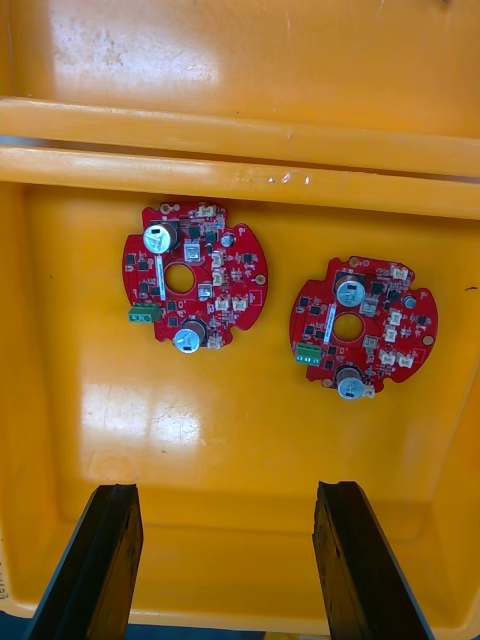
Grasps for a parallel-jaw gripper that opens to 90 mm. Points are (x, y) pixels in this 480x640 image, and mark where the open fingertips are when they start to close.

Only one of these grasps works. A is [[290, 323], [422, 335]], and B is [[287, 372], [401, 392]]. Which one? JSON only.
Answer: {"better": "B", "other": "finger_hits_object"}

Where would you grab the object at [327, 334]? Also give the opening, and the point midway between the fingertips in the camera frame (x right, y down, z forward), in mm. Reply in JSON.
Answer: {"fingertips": [[384, 396], [436, 277]], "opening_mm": 89, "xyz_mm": [118, 20, 259]}

